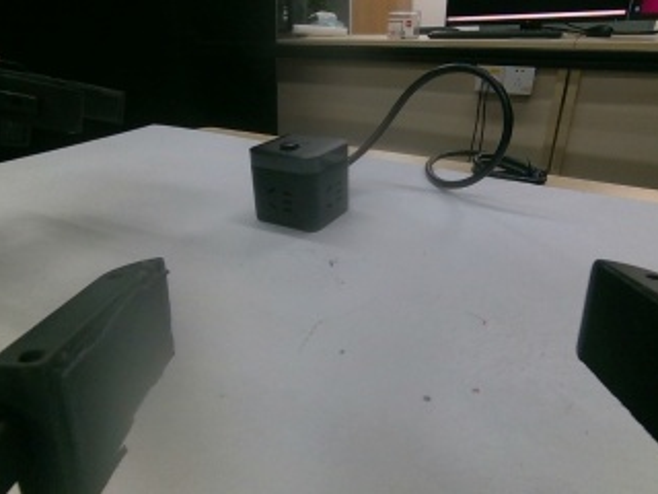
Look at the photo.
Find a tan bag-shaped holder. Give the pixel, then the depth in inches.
No tan bag-shaped holder in this image
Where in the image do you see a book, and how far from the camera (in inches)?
Not in frame
